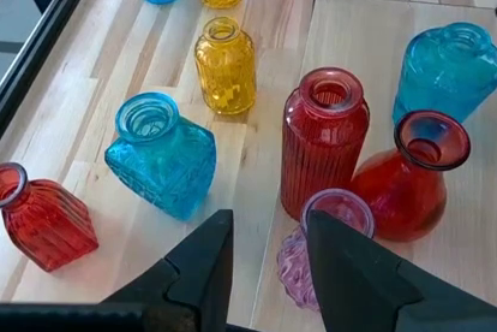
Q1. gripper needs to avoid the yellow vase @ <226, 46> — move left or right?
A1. right

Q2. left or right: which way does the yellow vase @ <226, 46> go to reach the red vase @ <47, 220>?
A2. left

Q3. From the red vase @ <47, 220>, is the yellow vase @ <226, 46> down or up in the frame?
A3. up

